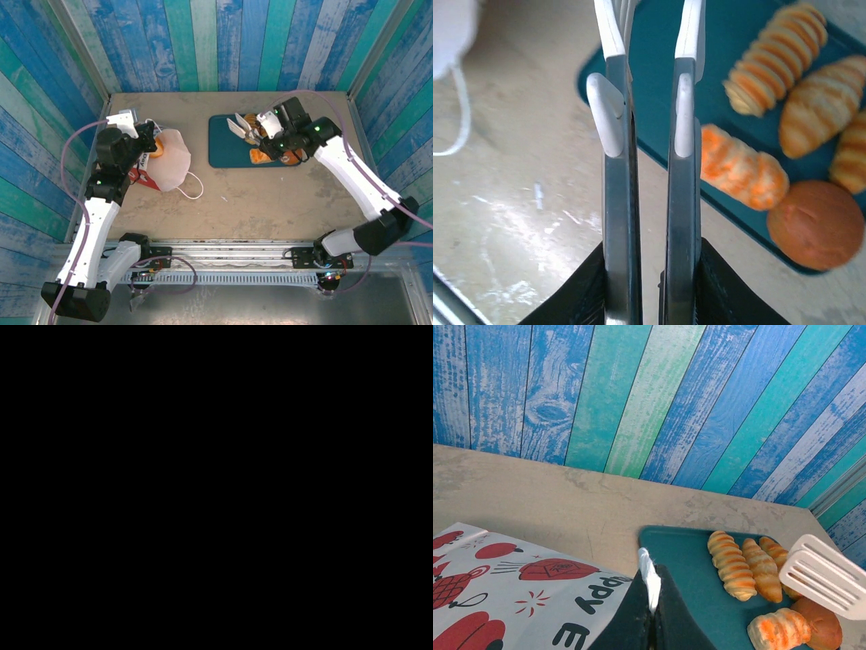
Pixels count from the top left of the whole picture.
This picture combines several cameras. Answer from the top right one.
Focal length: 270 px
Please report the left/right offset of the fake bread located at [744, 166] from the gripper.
Roughly 0.093 m to the right.
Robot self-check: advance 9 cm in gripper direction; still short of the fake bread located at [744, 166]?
Yes.
